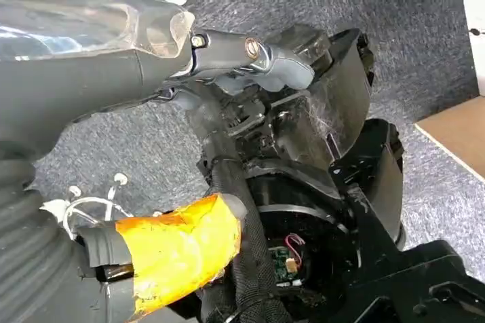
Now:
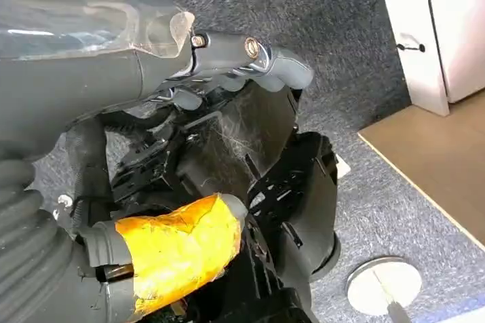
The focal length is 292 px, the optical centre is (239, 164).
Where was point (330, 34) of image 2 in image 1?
[394, 19]
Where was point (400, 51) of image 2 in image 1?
[473, 37]
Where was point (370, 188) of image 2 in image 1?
[423, 182]
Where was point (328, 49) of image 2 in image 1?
[391, 36]
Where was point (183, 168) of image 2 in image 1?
[281, 142]
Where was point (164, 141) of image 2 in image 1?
[261, 116]
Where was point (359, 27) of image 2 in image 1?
[428, 11]
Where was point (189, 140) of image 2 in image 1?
[281, 116]
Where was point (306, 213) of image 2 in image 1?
[377, 197]
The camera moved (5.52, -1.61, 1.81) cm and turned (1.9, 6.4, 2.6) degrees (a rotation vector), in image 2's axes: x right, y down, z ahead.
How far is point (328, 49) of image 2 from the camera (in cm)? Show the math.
Same point in image 1: (391, 36)
Lens distortion: small
Without the rotation = (391, 36) rotated by (-1.9, -6.4, -2.6) degrees = (345, 48)
Disparity in x = 345 - 328 = 17 px
Pixels from centre = 345 - 239 = 106 px
Depth = (focal length · move right - pixels from centre · move ahead) / disparity = (292 · 5.52 - 106 · 1.81) / 17 = (1611.84 - 191.86) / 17 = 1419.98 / 17 = 83.5 cm
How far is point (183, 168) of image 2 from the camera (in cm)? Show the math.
Same point in image 1: (281, 142)
Lens distortion: small
Without the rotation = (281, 142) rotated by (-1.9, -6.4, -2.6) degrees = (247, 151)
Disparity in x = 247 - 183 = 64 px
Pixels from centre = 247 - 239 = 8 px
Depth = (focal length · move right - pixels from centre · move ahead) / disparity = (292 · 5.52 - 8 · 1.81) / 64 = (1611.84 - 14.48) / 64 = 1597.36 / 64 = 25.0 cm
